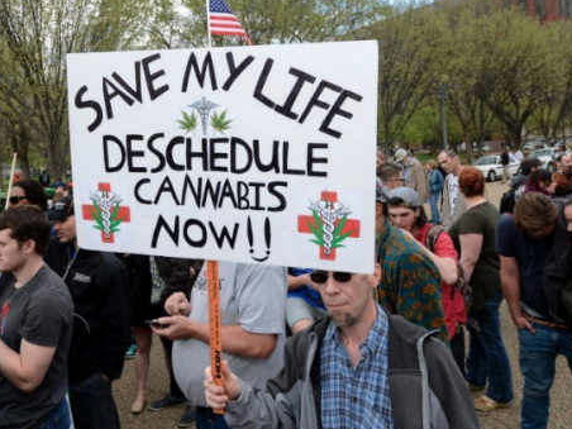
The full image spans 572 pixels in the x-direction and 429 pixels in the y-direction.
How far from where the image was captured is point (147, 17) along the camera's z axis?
1856 centimetres

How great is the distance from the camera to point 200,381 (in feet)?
8.20

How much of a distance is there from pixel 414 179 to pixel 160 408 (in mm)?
7368

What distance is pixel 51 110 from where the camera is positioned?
18.5 metres

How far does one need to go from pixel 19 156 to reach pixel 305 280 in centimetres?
3124

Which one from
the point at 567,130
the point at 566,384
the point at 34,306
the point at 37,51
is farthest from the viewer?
the point at 567,130

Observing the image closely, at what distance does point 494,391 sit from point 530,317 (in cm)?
121

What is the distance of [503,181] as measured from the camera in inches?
1062

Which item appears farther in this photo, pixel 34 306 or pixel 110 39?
pixel 110 39

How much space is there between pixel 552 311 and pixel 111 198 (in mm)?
2715

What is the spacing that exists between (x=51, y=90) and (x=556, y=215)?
17.1 meters

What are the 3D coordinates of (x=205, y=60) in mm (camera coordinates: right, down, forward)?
(-295, -565, 2047)

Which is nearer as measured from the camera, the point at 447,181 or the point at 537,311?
the point at 537,311

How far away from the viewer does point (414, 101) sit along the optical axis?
1134 inches

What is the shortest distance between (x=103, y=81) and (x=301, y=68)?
0.84 meters

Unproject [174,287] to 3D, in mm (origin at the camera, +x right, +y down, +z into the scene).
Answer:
(-846, 553, 4242)

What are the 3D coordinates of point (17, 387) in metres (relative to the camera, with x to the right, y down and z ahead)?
(-1.26, 0.81, 2.62)

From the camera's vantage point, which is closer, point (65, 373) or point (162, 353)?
point (65, 373)

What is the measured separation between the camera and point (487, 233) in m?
4.40

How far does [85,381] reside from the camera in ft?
10.7

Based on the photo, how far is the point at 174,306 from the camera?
2522mm

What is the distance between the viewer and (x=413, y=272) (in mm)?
3000

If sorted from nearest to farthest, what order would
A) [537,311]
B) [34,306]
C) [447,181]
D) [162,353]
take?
[34,306] → [537,311] → [162,353] → [447,181]
